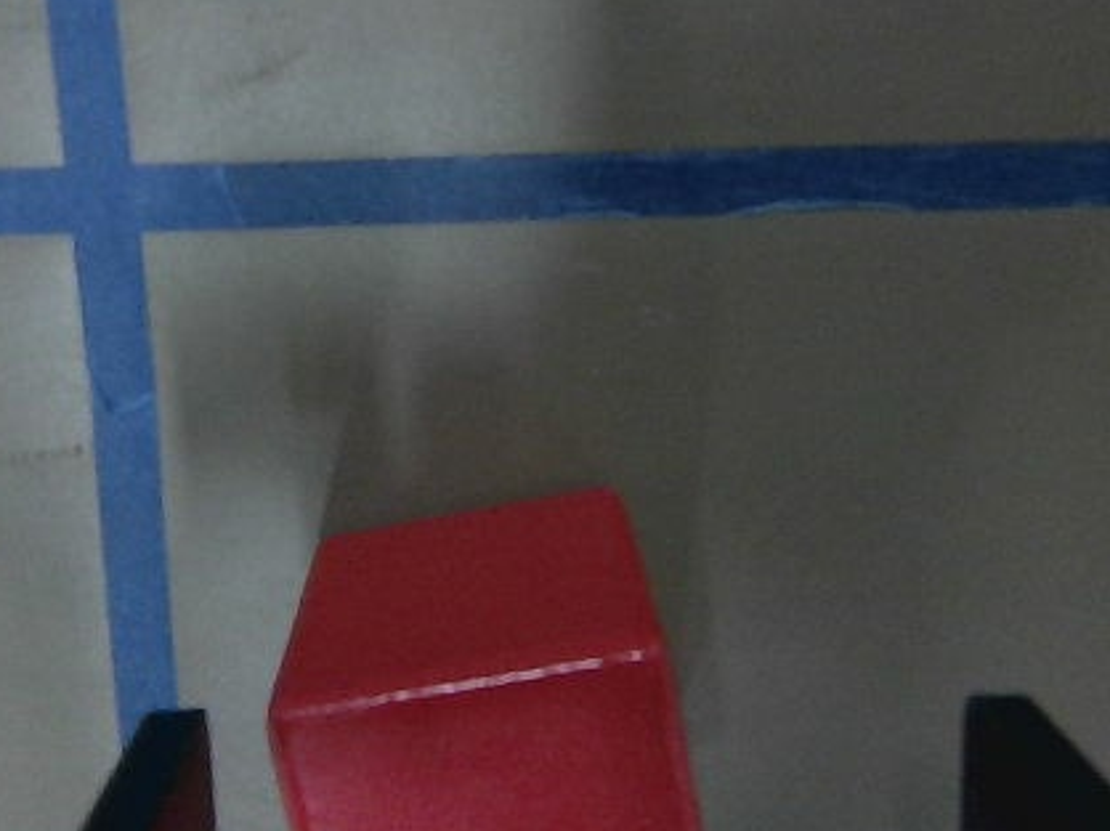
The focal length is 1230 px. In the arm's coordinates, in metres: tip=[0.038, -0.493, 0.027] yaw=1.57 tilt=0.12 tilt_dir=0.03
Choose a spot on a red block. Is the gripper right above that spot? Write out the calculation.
Red block: pixel (471, 715)
Where the gripper would land: (577, 729)
Error right in the picture: about -0.013 m
Error up in the picture: about 0.014 m
Picture right, in the arm's axes = (cos(yaw), sin(yaw)) = (cos(1.57), sin(1.57)) = (0.001, 1.000)
Picture up, in the arm's axes = (-sin(yaw), cos(yaw)) = (-1.000, 0.001)
Move = error right * picture right + error up * picture up = -0.013 * (0.001, 1.000) + 0.014 * (-1.000, 0.001) = (-0.014, -0.013) m
Goal = tip + move = (0.038, -0.493) + (-0.014, -0.013) = (0.024, -0.506) m
Length of the move = sqrt((-0.014)^2 + (-0.013)^2) = 0.019 m
Lined up (within 0.02 m)? 0.019 < 0.02, so yes
